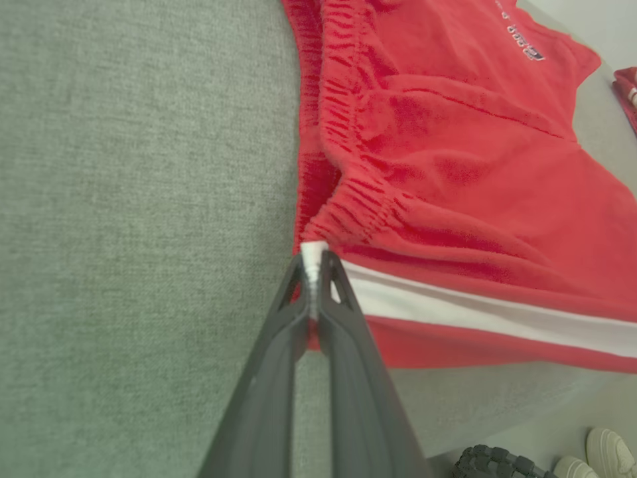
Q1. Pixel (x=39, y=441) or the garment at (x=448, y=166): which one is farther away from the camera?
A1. The garment at (x=448, y=166), I'd say.

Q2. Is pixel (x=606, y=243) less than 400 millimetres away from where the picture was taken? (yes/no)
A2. yes

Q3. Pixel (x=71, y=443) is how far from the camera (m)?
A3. The depth is 0.089 metres.

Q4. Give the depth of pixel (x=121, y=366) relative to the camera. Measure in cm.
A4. The depth is 9.8 centimetres.

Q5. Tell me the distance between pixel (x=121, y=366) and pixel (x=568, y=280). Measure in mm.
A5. approx 216 millimetres

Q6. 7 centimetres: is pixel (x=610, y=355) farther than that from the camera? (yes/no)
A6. yes

